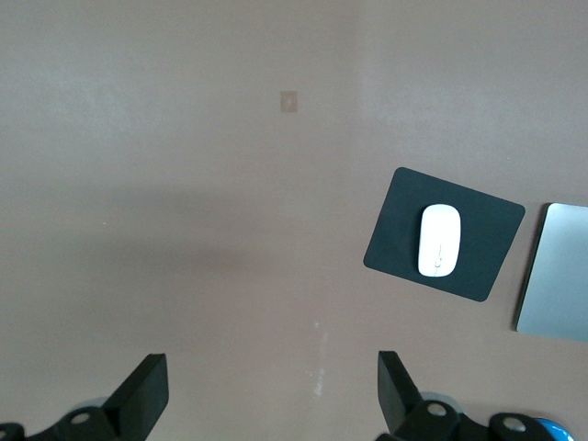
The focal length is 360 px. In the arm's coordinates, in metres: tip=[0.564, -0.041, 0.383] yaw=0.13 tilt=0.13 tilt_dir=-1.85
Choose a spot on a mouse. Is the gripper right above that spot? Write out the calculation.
Mouse: pixel (439, 238)
Where the gripper would land: (303, 211)
Offset right in the image ≈ 0.200 m
Offset up in the image ≈ -0.038 m
Image right, in the arm's axes = (cos(yaw), sin(yaw)) = (cos(0.13), sin(0.13)) = (0.992, 0.130)
Image up, in the arm's axes = (-sin(yaw), cos(yaw)) = (-0.130, 0.992)
Move = offset right × image right + offset up × image up = 0.200 × (0.992, 0.130) + (-0.038) × (-0.130, 0.992) = (0.203, -0.012) m
New position = tip + move = (0.564, -0.041) + (0.203, -0.012) = (0.767, -0.053) m
Length of the move = √(0.203² + (-0.012)²) = 0.203 m
Lined up (within 0.02 m)? 0.203 ≥ 0.02, so no
